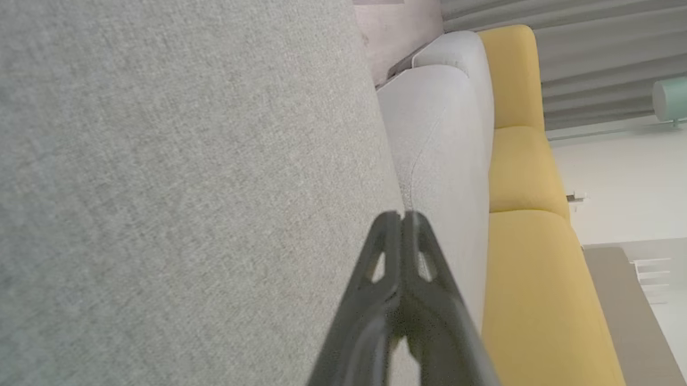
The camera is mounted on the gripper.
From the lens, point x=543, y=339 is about 40.5in away.
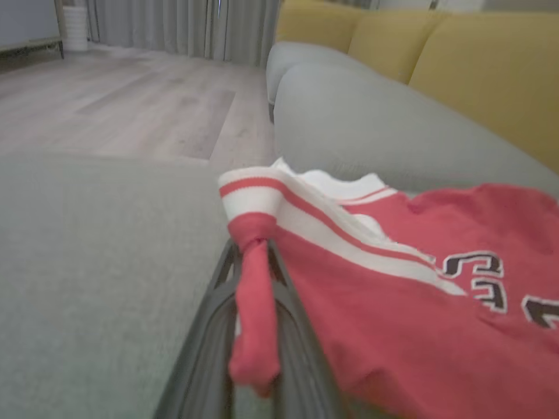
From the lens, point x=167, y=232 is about 8.2in away.
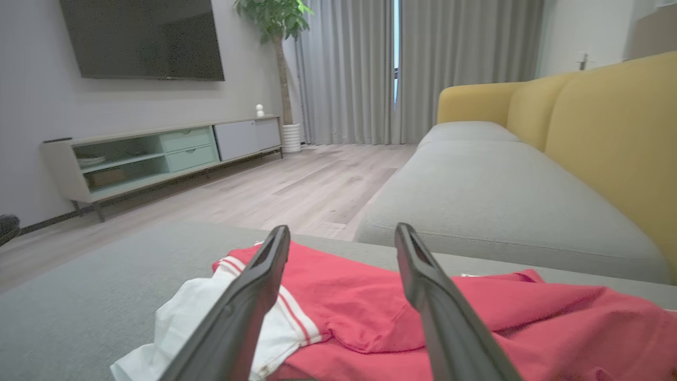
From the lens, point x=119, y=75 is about 69.7in away.
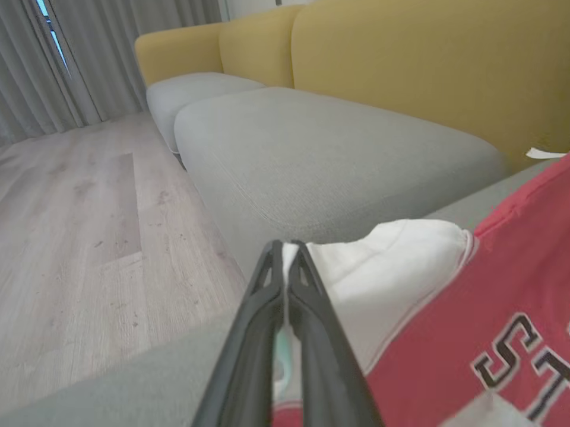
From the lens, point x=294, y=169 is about 22.0in away.
